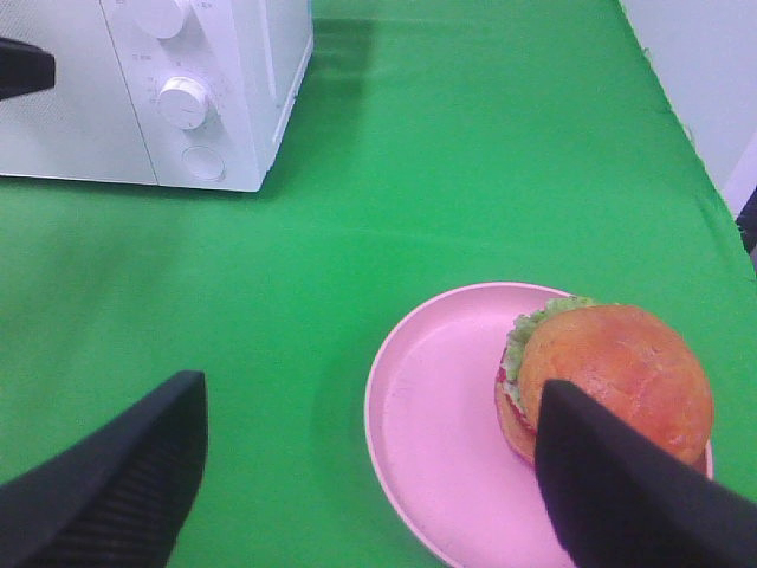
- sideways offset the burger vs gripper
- Right 11.5 cm
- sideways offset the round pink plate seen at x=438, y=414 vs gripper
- Right 4.3 cm
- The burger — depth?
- ~28.9 cm
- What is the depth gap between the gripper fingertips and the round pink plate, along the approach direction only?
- ~22.2 cm
